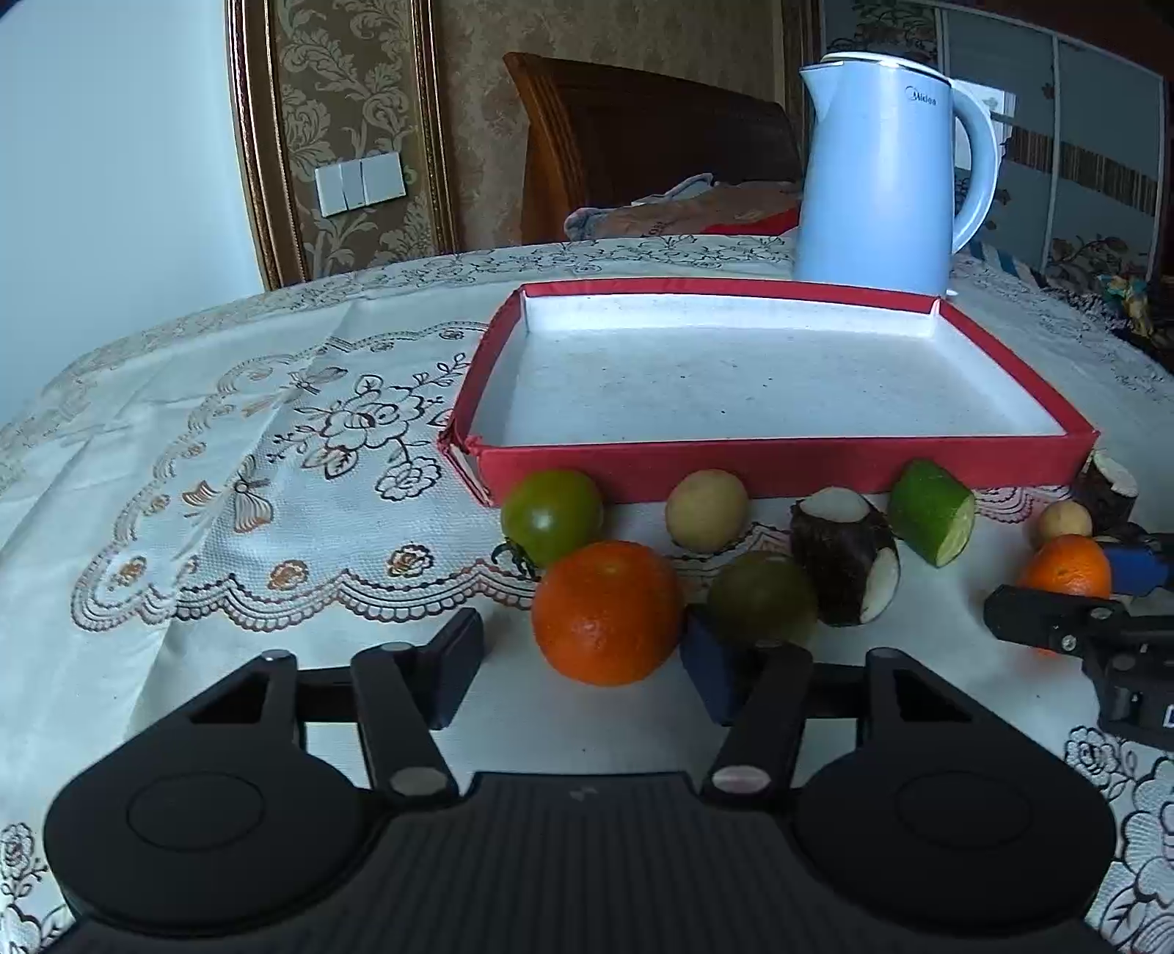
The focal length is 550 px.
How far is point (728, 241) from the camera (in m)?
0.588
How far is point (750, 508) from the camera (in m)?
0.208
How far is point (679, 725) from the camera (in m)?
0.139
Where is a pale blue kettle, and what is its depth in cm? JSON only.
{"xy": [881, 169], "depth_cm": 33.2}
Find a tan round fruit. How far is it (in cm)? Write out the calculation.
Position in the image: (709, 511)
Endpoints: (708, 469), (708, 555)
Span in the image = 555 - 469 = 86 px
Physical span ≈ 2.9 cm
Depth = focal length · physical span / span in the image = 550 · 2.9 / 86 = 18.5 cm
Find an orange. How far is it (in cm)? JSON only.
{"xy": [607, 613], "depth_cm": 13.6}
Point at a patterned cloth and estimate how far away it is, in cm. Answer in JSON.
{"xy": [221, 478], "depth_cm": 24.6}
